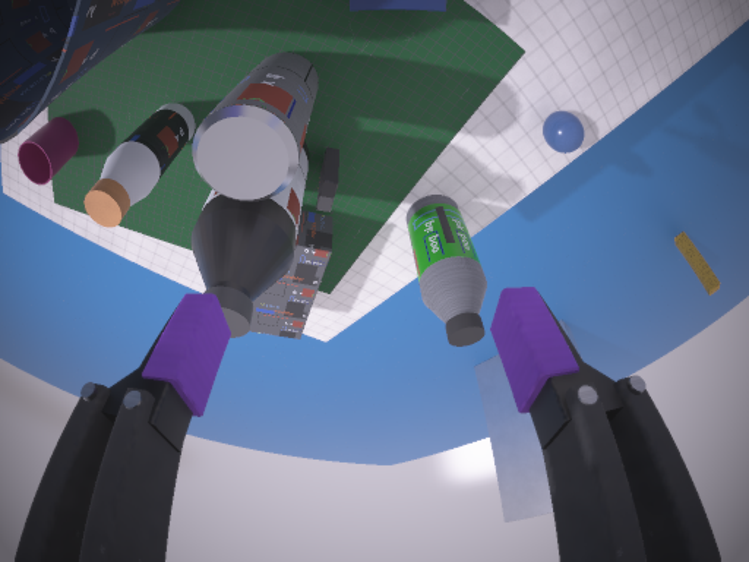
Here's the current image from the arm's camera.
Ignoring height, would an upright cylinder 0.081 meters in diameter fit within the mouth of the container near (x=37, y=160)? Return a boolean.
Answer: False
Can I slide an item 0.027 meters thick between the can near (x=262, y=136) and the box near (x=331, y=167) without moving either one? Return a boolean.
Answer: True
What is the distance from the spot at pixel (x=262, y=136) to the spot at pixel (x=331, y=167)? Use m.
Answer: Approximately 0.126 meters.
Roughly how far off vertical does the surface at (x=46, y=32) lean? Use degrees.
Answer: Approximately 8 degrees.
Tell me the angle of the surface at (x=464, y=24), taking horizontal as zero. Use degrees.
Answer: Approximately 0 degrees.
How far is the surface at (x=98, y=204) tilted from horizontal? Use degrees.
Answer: Approximately 0 degrees.
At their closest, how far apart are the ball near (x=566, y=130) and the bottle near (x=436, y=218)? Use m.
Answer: Approximately 0.111 meters.
